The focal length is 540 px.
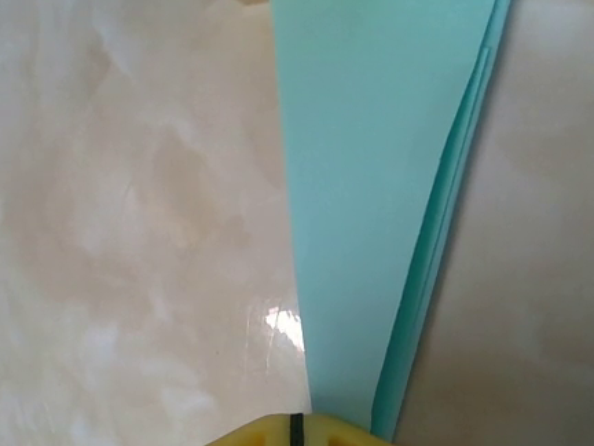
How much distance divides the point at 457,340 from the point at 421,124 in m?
0.033

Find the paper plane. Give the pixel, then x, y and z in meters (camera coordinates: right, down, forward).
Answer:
(366,182), at (0.011, -0.007, 0.088)

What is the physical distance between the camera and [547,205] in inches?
2.91

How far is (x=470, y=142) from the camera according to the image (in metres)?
0.079

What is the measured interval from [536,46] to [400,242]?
34 millimetres

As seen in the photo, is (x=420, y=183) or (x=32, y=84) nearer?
(x=420, y=183)

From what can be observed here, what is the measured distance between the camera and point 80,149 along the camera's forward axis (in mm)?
131

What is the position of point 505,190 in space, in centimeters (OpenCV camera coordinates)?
(3.0, -0.5, 7.7)

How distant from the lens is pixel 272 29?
9.9 cm

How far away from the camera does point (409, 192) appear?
0.084m

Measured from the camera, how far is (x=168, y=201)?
11.5cm

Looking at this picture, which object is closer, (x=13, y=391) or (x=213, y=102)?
(x=213, y=102)

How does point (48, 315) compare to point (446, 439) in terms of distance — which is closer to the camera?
point (446, 439)

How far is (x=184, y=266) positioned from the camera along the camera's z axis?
11.2cm

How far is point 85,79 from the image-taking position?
13.0 centimetres

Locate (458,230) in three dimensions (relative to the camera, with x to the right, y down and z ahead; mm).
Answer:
(24, 1, 81)

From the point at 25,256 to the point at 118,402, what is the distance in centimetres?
5.1

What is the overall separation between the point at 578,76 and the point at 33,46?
0.130 m
